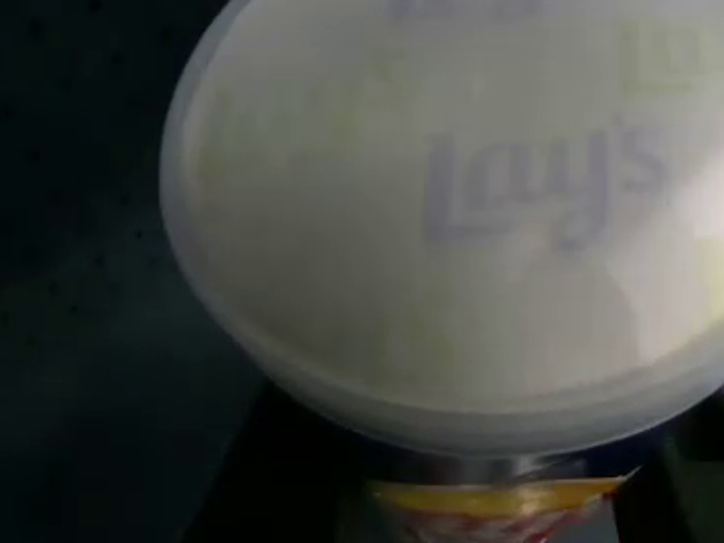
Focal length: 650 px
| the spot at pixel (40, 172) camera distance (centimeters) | 32 |
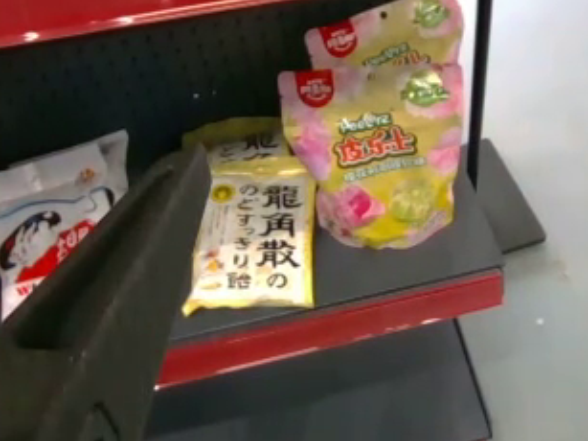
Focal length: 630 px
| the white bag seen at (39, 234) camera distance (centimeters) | 71 |
